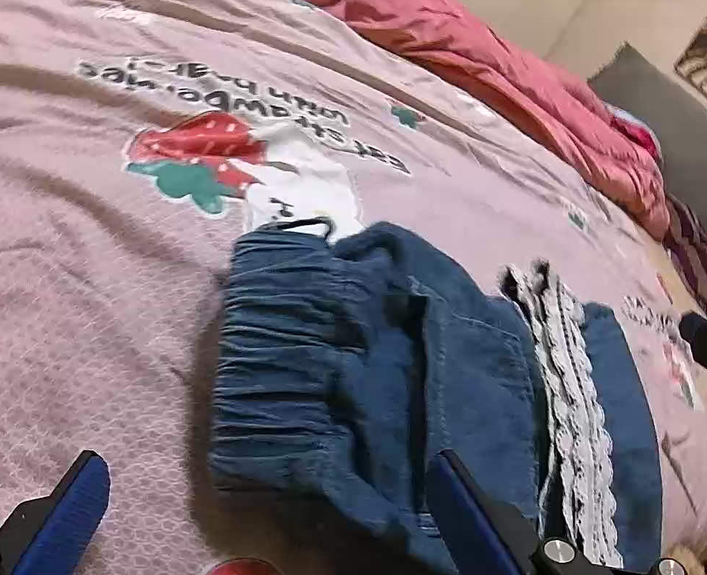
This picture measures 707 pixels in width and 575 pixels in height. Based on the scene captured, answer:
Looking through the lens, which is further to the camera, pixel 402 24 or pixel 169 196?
pixel 402 24

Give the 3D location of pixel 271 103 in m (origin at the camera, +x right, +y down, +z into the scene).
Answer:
(-0.057, -0.142, 0.321)

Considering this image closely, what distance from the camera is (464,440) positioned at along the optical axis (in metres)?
0.18

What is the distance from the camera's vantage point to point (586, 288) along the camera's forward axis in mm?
457

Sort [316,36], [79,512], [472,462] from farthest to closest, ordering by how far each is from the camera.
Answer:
[316,36], [472,462], [79,512]

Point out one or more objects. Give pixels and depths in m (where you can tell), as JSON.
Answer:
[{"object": "white lace band", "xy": [571, 402]}, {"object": "folded blue denim pants", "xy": [411, 402], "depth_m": 0.160}]

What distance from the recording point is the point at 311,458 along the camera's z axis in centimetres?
12.3

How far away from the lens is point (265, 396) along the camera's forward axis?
13.3cm

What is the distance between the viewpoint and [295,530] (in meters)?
0.14

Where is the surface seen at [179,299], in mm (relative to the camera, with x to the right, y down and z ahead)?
(-69, 4, 171)

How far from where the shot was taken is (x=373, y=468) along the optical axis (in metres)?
0.13

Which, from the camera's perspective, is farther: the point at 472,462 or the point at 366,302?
the point at 472,462

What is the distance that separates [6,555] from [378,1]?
952mm

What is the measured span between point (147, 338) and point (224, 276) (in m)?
0.05

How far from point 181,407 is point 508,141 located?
0.64 m

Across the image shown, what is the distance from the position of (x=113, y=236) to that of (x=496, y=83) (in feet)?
2.97

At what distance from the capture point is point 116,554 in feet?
0.35

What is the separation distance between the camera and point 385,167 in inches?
14.12
